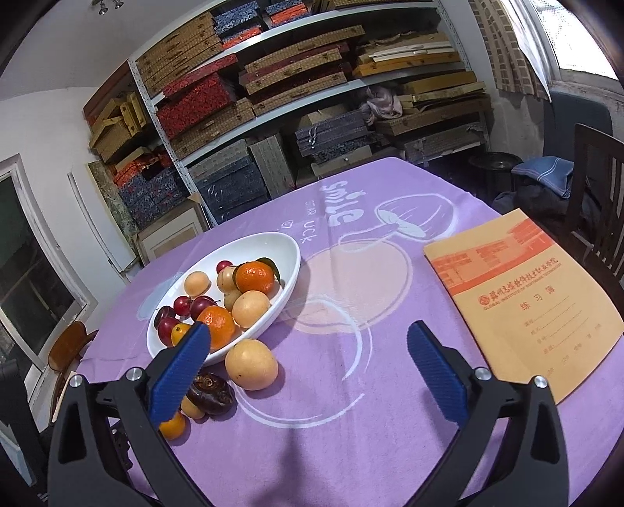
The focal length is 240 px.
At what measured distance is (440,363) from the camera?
7.4 centimetres

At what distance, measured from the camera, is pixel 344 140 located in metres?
1.203

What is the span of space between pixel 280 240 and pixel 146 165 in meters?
1.665

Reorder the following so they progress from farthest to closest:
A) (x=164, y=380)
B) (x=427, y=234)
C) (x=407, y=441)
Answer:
(x=427, y=234) → (x=407, y=441) → (x=164, y=380)

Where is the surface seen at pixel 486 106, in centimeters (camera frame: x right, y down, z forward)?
(105.4, -88.9, 90.7)

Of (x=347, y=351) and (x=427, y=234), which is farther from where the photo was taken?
(x=427, y=234)

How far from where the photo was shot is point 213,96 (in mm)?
962

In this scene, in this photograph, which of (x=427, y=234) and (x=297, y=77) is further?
(x=297, y=77)

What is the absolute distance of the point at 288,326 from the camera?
0.251 m

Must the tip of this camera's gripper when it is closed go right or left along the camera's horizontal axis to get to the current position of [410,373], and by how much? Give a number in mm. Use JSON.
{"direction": "right", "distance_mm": 76}

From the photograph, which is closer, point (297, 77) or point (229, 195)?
point (297, 77)

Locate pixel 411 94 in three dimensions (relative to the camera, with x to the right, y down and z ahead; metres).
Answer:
(0.567, -0.895, 1.006)

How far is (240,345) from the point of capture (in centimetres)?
18.9

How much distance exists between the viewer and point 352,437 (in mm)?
131

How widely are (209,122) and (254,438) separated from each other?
139.2 centimetres

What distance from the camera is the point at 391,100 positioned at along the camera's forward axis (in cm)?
113.6

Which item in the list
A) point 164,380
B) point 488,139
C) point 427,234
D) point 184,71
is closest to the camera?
point 164,380

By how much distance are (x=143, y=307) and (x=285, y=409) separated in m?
0.474

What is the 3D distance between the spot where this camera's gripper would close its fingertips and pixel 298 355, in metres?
0.103

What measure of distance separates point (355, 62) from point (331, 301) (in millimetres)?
1449

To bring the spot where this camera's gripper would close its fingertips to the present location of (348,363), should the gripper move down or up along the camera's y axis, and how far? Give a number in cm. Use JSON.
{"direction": "down", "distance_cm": 5.4}

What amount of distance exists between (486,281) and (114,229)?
1.894 metres

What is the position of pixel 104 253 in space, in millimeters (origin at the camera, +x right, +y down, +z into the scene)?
(-1357, -22, 1164)

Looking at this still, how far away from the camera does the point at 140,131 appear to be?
1160mm

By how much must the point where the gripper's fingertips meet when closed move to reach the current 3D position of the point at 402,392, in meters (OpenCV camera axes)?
(0.068, 0.063, 0.016)

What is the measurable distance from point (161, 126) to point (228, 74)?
0.485 m

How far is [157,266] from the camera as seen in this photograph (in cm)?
68.2
